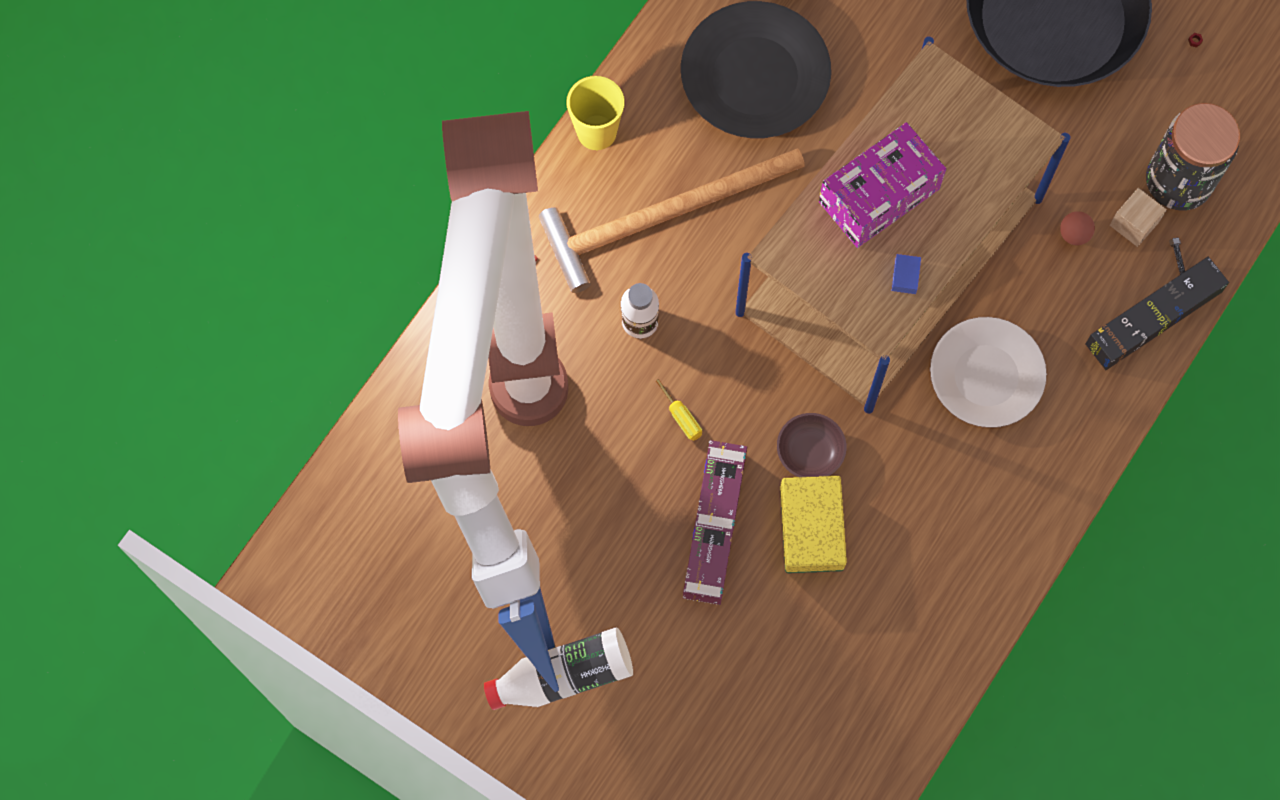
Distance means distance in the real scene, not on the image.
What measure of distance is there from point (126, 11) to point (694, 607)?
180.7cm

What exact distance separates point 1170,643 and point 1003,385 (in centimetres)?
98.1

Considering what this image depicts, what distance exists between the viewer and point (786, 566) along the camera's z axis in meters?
2.674

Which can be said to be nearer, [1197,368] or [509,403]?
[509,403]

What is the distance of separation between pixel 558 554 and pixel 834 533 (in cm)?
33.5

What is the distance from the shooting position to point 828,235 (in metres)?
2.617

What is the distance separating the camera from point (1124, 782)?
349.7cm

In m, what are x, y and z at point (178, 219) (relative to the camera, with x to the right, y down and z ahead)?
(-0.784, -0.307, 3.780)

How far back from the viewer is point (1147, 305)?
2756mm

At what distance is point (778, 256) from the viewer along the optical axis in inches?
102.74

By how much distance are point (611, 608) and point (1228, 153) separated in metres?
0.928

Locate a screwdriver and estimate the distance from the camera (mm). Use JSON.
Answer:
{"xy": [682, 416], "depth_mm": 2737}

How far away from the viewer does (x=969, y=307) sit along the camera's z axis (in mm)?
2798

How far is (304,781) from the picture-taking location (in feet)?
11.483

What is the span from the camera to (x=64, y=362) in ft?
12.157

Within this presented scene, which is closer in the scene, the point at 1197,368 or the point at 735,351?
the point at 735,351

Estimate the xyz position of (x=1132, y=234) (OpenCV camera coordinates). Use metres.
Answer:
(0.620, -0.208, 2.803)

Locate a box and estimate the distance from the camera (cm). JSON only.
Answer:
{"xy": [1156, 313], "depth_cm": 275.3}

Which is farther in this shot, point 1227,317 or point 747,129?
point 1227,317
